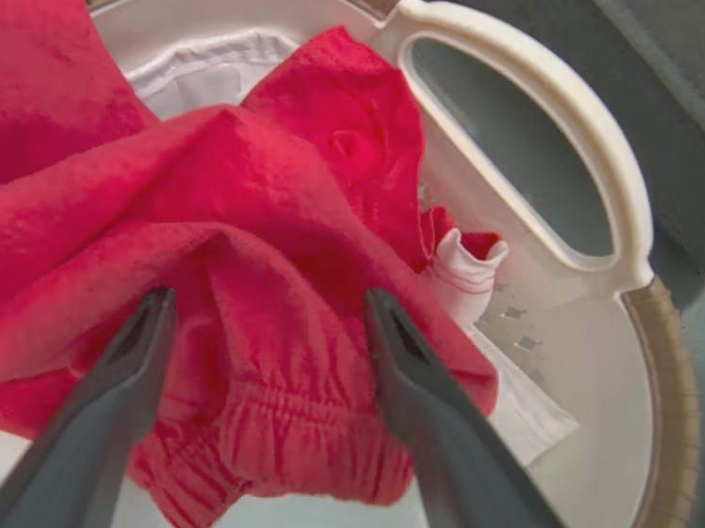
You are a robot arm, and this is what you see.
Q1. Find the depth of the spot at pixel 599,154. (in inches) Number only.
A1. 5.7

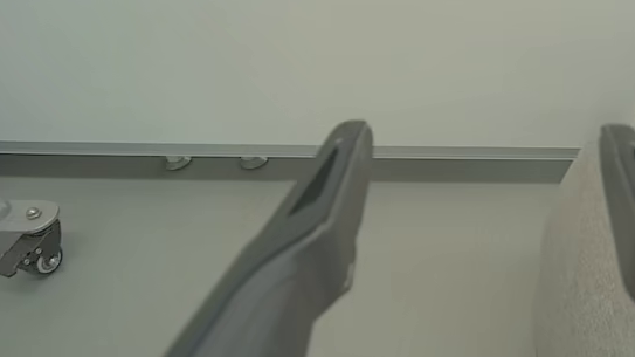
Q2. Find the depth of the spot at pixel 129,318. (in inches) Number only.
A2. 28.0

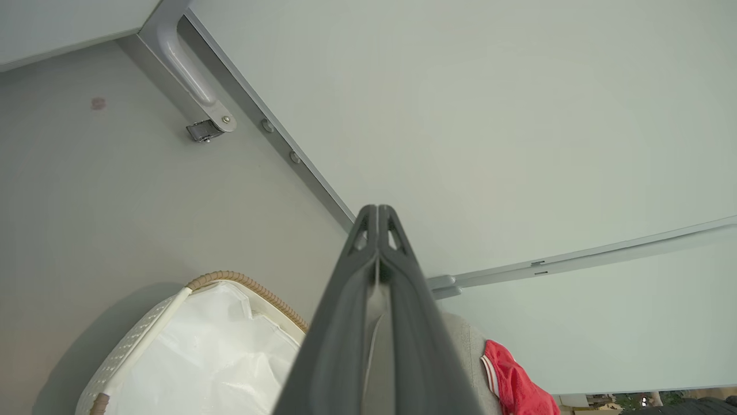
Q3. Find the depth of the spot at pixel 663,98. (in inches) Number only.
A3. 18.6

